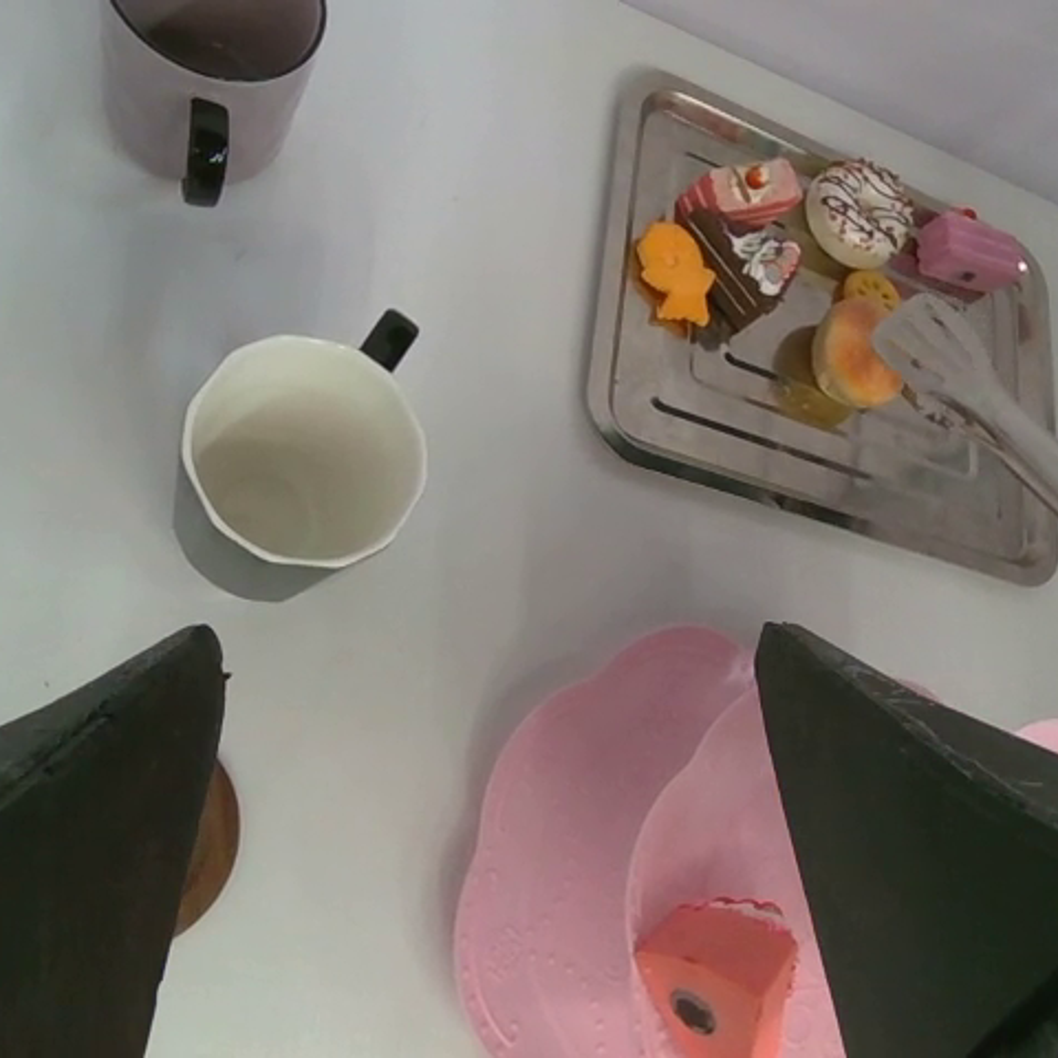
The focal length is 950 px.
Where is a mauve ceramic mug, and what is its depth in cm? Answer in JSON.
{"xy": [195, 115], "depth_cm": 37.4}
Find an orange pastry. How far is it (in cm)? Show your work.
Position in the image: (673, 274)
Endpoints: (658, 224), (697, 324)
Size in the image = √((697 - 658)² + (324 - 224)²) = 107 px
True size ≈ 6.1 cm
Depth = focal length × true size / size in the image = 950 × 6.1 / 107 = 54.2 cm
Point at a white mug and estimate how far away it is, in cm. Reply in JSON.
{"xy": [305, 439], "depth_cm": 39.1}
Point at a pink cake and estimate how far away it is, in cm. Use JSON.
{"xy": [973, 258], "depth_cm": 62.9}
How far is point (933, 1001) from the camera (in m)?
0.090
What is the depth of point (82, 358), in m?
0.411
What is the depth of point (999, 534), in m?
0.609
